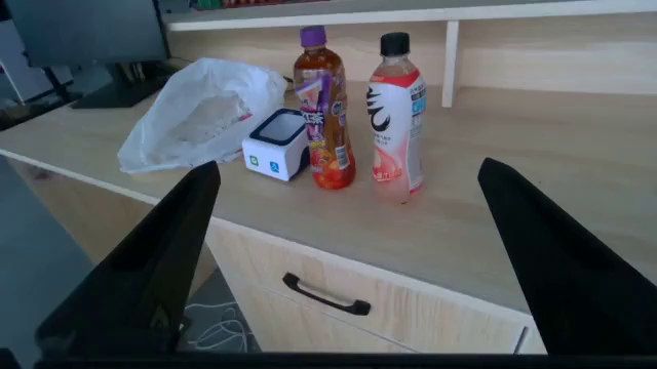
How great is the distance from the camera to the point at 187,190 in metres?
0.103

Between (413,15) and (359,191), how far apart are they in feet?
1.078

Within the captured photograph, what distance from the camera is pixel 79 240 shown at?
1.157 m

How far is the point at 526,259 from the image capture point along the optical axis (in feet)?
0.313

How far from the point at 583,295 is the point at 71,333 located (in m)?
0.103

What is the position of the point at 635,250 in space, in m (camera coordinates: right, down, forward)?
(0.321, 0.066, 0.353)

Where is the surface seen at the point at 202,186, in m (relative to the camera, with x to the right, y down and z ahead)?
(-0.039, 0.000, 0.107)

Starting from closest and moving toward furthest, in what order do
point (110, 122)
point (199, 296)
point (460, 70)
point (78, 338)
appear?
point (78, 338) < point (460, 70) < point (110, 122) < point (199, 296)

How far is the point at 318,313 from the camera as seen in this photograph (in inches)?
21.39

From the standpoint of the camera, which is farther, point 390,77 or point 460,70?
point 460,70

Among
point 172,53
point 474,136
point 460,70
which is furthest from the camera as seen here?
point 172,53

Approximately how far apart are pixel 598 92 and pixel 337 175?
49.3 cm

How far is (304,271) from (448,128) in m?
0.338

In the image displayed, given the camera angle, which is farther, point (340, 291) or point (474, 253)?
point (340, 291)

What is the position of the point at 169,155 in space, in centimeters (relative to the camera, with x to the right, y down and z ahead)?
(-30.5, -6.1, 65.4)

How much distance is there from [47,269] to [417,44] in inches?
61.16

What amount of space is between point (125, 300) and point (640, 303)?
4.07 inches

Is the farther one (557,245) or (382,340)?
(382,340)

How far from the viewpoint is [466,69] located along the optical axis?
2.205 feet

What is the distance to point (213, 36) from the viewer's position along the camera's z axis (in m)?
0.959

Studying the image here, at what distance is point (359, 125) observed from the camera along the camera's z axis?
64.1cm

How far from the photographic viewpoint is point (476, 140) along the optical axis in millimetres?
537

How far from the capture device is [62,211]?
1083 mm
